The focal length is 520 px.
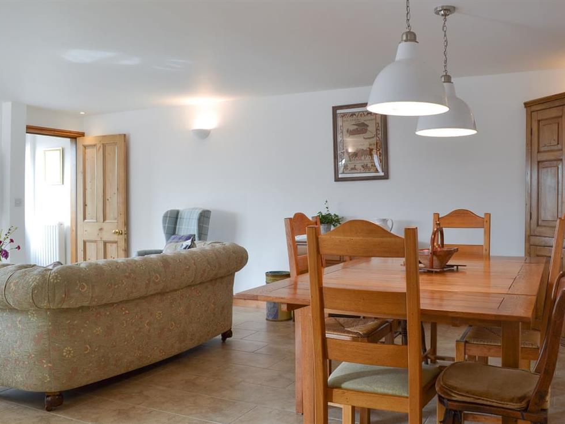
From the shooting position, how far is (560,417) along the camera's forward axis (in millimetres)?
2703

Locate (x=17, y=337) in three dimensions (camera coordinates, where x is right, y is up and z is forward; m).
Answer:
(-1.47, -0.70, 2.89)

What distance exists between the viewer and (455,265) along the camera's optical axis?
277 centimetres

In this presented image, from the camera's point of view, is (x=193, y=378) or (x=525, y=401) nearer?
(x=525, y=401)

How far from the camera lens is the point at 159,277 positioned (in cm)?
330

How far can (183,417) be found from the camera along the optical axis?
2.80 metres

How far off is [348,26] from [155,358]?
261 cm

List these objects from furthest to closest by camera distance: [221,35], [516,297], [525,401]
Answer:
[221,35], [516,297], [525,401]

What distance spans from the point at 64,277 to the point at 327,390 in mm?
1596

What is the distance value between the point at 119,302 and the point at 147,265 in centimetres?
27

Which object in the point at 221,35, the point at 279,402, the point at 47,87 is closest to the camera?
the point at 279,402

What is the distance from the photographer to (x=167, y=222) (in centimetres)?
606

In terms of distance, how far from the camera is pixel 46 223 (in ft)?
26.1

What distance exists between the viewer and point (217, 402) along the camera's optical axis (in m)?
3.01

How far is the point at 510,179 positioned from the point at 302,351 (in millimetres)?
3219

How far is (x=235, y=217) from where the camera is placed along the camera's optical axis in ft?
20.0

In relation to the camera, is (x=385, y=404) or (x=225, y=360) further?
(x=225, y=360)

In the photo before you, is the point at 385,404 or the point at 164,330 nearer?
the point at 385,404

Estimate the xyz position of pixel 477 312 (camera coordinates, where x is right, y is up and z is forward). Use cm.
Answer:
(63, -33, 168)

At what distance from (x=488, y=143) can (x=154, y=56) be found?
10.3 feet

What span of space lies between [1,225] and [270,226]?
3.21 m

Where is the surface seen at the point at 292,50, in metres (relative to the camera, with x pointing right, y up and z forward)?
(0.08, 1.28, 4.13)

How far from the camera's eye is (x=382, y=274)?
254 centimetres
